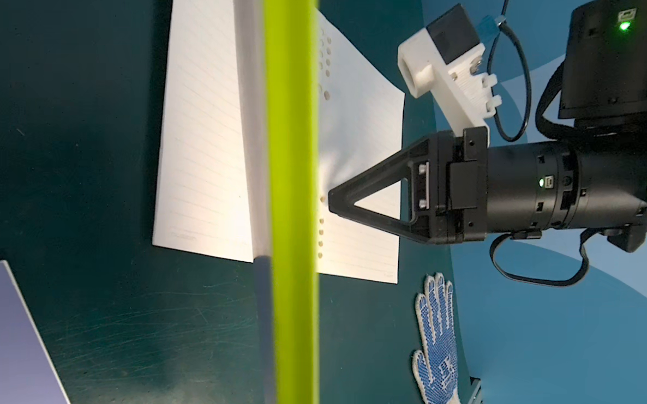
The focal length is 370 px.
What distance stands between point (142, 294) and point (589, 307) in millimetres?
612

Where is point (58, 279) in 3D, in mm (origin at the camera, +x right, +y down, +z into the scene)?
(-127, 35, 164)

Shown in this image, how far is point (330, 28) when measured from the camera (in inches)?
13.95

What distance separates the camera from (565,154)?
9.73 inches

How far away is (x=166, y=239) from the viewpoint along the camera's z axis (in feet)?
0.680

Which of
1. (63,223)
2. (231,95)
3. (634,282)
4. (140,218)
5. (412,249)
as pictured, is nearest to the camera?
(63,223)

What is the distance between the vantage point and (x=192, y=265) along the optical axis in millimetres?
220

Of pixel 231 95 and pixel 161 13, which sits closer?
pixel 161 13

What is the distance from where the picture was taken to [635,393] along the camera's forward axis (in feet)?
1.744

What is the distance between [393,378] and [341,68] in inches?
12.24

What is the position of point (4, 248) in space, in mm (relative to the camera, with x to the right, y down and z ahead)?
(-140, 19, 150)

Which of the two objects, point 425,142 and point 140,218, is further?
point 425,142

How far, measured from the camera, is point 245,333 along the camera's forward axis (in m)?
0.245

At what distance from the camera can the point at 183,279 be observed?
0.214 m

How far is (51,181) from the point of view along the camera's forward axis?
0.554ft

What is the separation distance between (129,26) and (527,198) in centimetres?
25.1

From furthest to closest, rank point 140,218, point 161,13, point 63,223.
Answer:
point 161,13, point 140,218, point 63,223

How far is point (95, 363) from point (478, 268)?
0.580 m

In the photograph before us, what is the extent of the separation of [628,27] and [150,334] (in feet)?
1.011

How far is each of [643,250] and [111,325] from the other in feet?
2.037

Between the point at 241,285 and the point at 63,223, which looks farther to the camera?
the point at 241,285

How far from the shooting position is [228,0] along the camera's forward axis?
26.4 centimetres

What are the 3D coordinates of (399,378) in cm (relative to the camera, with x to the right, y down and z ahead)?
(9.0, 19.7, 41.4)
